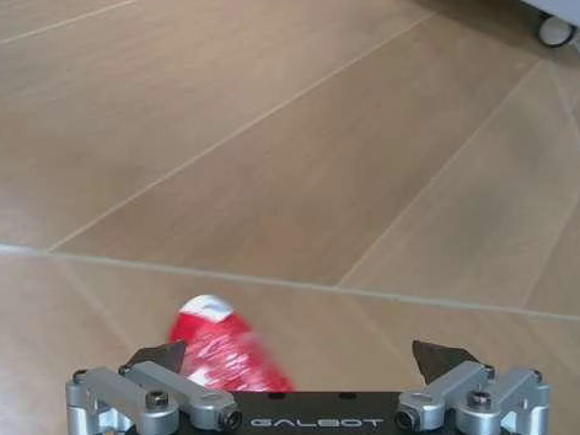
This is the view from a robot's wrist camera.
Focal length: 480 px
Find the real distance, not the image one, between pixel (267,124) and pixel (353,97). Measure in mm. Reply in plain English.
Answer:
Just about 124 millimeters.
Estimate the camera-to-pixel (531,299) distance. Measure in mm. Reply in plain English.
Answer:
Close to 502 millimeters.
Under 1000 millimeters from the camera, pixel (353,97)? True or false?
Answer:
true
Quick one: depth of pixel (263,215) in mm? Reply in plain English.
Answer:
Roughly 411 millimeters from the viewpoint.
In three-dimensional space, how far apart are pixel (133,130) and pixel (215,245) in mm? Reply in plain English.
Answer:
About 119 millimeters, straight-line.
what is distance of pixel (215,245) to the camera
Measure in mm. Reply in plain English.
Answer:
378 millimeters or so.
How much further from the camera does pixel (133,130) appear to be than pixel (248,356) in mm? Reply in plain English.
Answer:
111 millimeters more distance.
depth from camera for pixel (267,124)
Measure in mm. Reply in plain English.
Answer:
About 464 millimeters from the camera.
